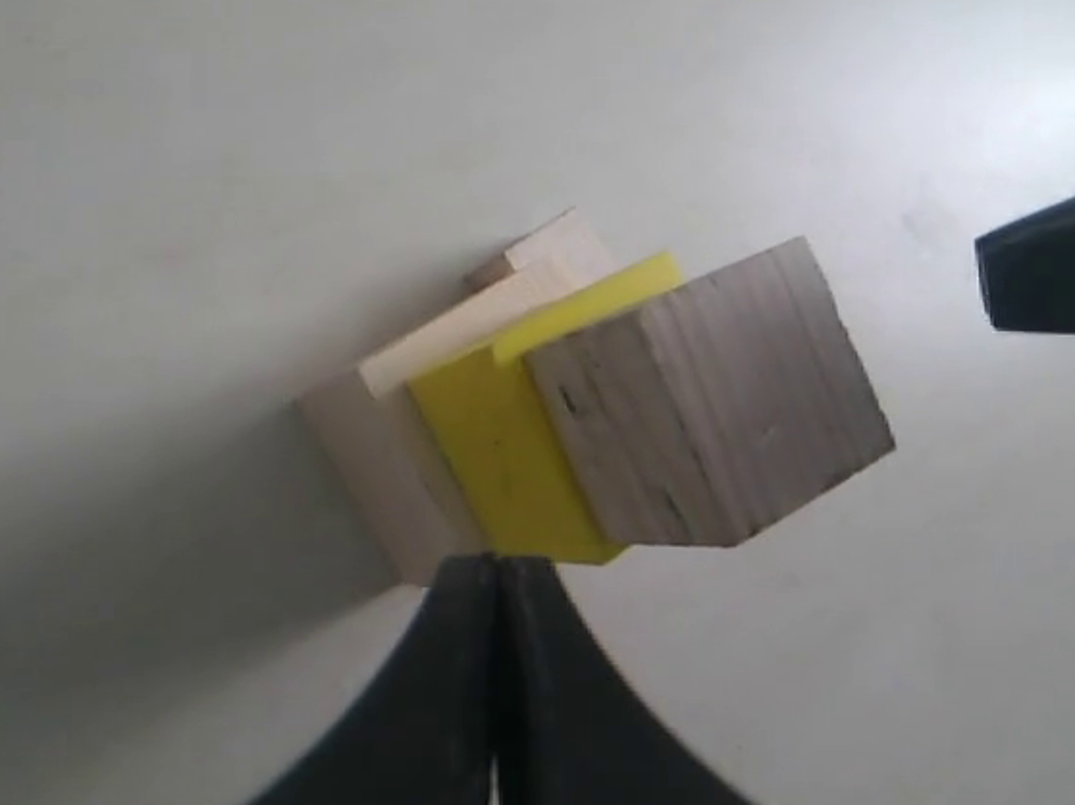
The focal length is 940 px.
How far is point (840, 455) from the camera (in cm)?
19.5
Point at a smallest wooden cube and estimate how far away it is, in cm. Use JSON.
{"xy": [715, 407], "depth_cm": 18.4}
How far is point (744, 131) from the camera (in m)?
0.442
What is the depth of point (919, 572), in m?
0.452
